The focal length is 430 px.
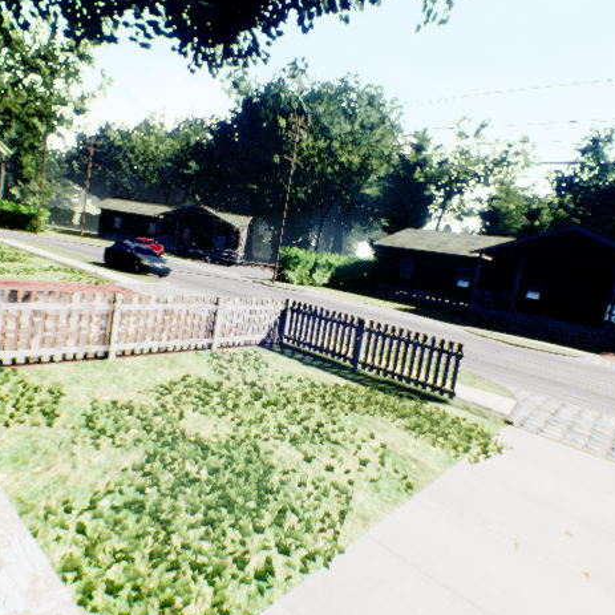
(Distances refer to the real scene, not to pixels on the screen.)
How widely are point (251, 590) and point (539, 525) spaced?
11.6 ft

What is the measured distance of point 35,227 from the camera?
45689mm

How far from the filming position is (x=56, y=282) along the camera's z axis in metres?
16.2

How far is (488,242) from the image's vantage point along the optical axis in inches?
1420

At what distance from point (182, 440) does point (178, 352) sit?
14.1ft

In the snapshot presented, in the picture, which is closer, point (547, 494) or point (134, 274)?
point (547, 494)

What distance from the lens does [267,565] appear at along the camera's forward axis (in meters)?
3.59

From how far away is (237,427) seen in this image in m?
6.06

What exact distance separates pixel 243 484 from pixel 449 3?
391 inches

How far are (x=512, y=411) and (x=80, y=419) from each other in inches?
318

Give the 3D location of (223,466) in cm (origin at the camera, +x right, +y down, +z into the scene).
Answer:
(-98, 185, 501)

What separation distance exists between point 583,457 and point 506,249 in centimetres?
2274

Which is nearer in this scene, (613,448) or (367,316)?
(613,448)

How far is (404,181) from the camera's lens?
61.0 metres

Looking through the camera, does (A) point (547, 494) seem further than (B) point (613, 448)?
No

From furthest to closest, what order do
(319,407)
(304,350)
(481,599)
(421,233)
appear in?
(421,233) > (304,350) > (319,407) > (481,599)

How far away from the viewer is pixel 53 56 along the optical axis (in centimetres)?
2878

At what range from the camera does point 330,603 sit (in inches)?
134

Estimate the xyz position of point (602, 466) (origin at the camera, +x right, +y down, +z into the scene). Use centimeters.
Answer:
(475, 256, 716)

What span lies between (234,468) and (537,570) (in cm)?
319

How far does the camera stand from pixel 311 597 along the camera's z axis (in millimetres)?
3421

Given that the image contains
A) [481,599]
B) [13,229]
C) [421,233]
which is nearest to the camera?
[481,599]

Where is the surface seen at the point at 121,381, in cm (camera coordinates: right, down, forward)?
(-316, 125, 716)
